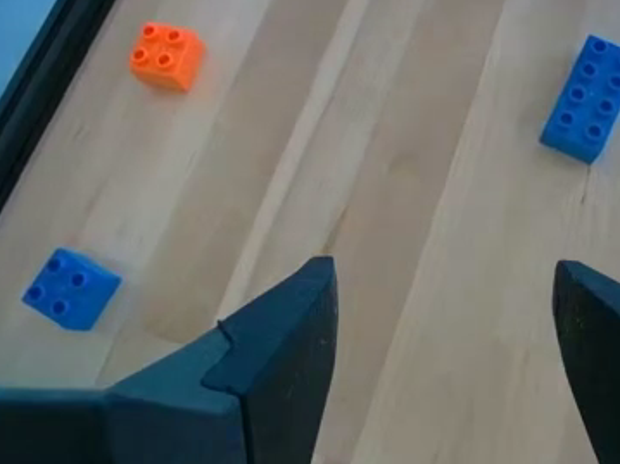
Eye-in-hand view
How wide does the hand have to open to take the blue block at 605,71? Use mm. approximately 31 mm
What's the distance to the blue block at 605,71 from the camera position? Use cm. approximately 30.7 cm
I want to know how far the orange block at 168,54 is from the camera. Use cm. approximately 32.7 cm
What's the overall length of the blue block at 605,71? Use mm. approximately 67 mm
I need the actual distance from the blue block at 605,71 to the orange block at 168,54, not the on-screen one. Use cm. approximately 25.0 cm
